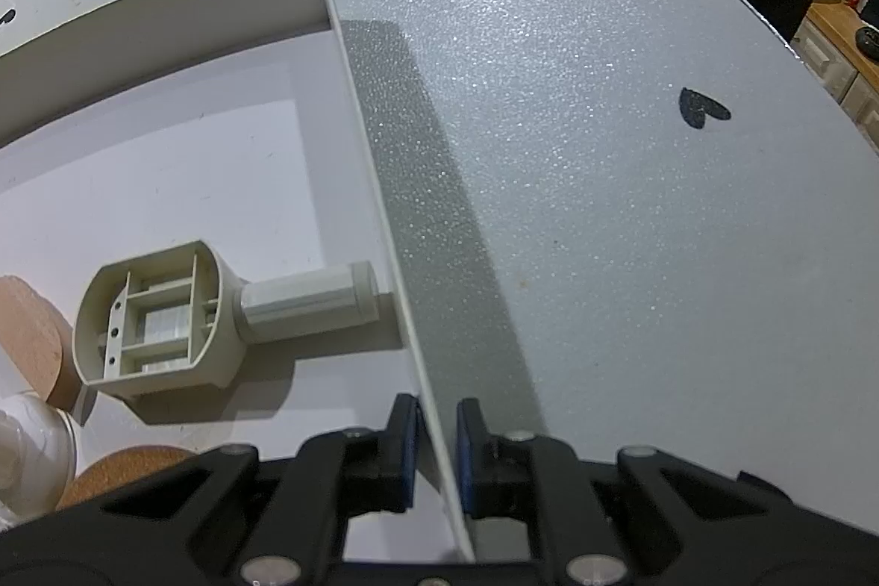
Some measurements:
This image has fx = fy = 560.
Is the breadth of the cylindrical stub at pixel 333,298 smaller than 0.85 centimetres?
No.
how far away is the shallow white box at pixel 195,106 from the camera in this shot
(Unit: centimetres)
The shallow white box at pixel 195,106 sits about 24.6 centimetres away.
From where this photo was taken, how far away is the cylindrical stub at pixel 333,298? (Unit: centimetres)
16.7 centimetres from the camera.
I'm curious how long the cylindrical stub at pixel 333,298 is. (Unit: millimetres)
Best guess, 46 millimetres.
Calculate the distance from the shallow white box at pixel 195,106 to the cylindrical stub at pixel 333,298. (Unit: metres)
About 0.148 metres, straight-line.
